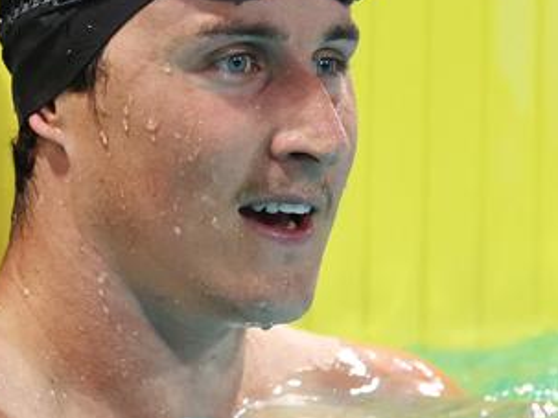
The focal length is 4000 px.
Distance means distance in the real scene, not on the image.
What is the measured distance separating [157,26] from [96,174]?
27 cm

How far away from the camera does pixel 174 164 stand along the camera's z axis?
6.31 metres

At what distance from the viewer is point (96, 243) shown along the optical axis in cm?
654

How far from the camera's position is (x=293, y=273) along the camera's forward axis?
6.35 m

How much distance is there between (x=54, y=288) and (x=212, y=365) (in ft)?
1.49

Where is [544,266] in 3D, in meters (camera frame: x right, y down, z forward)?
(0.67, 0.14, 10.06)

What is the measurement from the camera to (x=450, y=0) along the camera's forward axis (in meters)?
10.2

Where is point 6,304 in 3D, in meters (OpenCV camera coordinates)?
(-0.45, 0.16, 6.58)

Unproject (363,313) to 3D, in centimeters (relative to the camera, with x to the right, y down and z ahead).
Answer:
(22, 27, 1018)

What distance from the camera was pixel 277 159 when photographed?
6278 mm

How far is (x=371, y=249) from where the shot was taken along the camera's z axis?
1018cm

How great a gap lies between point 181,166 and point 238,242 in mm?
152

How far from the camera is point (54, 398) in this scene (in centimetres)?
642

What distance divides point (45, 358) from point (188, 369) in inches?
14.7

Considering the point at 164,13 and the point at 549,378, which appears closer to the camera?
the point at 164,13

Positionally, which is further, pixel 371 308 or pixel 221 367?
pixel 371 308

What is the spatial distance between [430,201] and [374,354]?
2.13 m

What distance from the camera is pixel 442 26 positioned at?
10.2 m

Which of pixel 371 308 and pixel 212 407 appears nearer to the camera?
pixel 212 407

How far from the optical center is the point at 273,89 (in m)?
6.32

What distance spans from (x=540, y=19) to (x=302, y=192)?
391 cm
